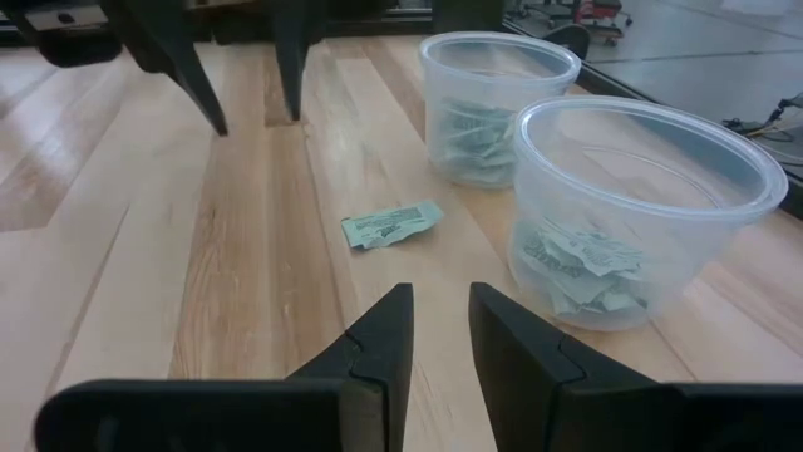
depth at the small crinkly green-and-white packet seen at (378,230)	260 millimetres
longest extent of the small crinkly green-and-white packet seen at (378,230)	67 millimetres
